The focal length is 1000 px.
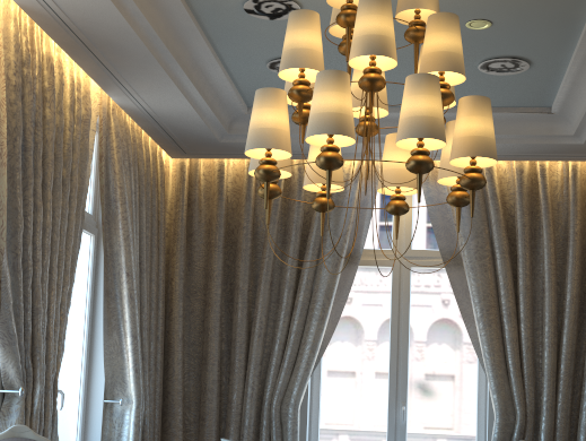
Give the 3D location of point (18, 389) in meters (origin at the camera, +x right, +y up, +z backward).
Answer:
(-1.99, -1.22, -7.17)

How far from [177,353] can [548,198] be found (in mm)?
4181

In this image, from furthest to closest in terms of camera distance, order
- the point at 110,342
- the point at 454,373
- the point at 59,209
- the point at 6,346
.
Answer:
1. the point at 454,373
2. the point at 110,342
3. the point at 59,209
4. the point at 6,346

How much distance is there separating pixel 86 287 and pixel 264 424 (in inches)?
92.2

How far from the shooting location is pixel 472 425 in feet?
54.8

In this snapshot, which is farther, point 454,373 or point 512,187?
point 454,373

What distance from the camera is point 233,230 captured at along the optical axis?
11.0m

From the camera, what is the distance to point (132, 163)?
9.54 meters

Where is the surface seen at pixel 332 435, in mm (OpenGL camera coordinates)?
(676, -3678, -16968)

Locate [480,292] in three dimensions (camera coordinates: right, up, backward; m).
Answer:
(1.91, -0.73, -10.20)

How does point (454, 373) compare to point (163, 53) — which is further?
point (454, 373)

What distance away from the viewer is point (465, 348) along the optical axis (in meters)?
17.0

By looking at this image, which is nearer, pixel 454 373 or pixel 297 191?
pixel 297 191

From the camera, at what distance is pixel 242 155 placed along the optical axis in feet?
35.3

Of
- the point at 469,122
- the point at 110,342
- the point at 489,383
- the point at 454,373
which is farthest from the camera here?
the point at 454,373

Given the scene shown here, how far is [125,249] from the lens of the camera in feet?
30.2

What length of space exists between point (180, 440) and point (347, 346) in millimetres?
7208

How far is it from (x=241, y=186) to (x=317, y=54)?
18.2 ft

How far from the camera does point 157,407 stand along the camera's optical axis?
1024 centimetres

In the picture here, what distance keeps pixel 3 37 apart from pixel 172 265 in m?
4.11

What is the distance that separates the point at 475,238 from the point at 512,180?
80cm

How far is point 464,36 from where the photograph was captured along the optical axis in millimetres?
7873

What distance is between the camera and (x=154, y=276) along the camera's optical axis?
1020 cm
